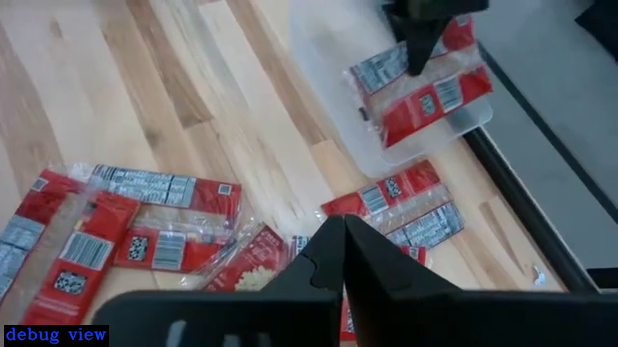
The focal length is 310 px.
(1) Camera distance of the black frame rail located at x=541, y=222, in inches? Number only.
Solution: 16.8
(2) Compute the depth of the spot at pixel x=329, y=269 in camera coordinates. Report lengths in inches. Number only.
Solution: 2.6
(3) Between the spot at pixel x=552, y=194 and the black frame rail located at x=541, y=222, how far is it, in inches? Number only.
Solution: 59.0
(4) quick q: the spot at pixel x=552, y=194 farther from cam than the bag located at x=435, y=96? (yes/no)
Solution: yes
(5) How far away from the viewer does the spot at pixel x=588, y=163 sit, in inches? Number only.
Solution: 67.1
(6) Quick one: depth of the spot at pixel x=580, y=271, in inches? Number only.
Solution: 16.3
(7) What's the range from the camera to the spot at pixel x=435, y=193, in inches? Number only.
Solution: 16.6
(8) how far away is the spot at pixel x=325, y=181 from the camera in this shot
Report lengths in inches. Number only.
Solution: 15.8
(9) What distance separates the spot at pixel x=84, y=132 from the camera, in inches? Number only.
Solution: 14.3
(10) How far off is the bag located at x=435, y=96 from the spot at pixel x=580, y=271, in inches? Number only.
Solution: 12.4
